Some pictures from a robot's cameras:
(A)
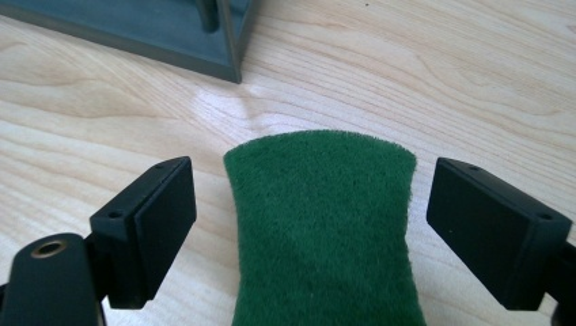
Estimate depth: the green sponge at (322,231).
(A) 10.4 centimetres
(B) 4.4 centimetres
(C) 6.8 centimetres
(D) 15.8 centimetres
(A) 10.4 centimetres
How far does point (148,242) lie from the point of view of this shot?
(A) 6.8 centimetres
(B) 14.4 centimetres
(A) 6.8 centimetres
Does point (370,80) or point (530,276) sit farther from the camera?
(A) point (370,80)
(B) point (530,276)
(A) point (370,80)
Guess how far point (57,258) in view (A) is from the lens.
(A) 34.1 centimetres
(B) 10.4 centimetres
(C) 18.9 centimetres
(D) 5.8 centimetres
(D) 5.8 centimetres
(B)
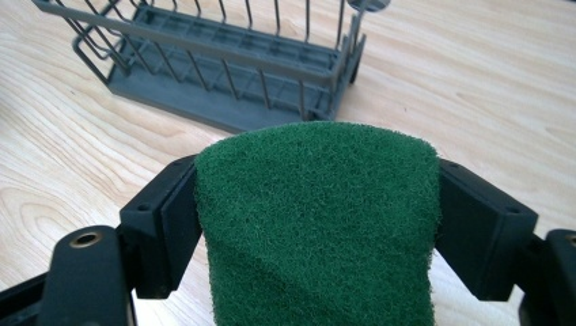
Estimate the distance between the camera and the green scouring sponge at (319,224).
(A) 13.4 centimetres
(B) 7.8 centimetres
(B) 7.8 centimetres
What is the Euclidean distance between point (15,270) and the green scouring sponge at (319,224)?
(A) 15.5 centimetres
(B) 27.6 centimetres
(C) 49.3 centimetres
(B) 27.6 centimetres
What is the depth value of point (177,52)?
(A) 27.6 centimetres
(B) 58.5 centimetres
(A) 27.6 centimetres
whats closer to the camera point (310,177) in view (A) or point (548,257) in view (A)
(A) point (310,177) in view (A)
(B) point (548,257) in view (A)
(B) point (548,257) in view (A)
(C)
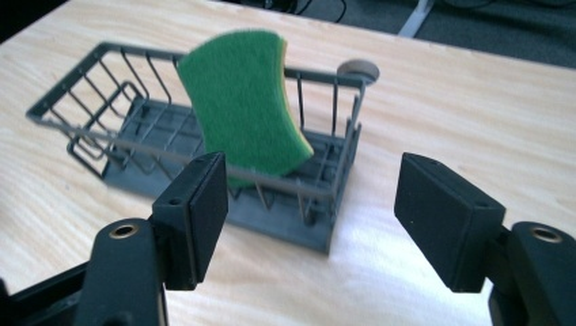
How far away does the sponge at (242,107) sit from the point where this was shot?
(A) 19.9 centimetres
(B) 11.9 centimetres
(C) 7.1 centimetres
(A) 19.9 centimetres
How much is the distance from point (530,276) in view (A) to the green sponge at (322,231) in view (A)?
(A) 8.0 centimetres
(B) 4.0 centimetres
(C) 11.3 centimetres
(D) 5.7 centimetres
(D) 5.7 centimetres
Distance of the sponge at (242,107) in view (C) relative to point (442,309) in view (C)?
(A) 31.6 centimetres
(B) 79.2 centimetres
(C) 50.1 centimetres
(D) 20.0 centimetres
(D) 20.0 centimetres
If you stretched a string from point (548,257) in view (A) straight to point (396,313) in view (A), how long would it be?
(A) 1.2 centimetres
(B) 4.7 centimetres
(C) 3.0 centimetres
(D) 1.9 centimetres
(B) 4.7 centimetres
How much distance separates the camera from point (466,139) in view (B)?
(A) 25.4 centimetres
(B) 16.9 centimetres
(A) 25.4 centimetres
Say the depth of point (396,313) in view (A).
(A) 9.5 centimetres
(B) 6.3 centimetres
(A) 9.5 centimetres
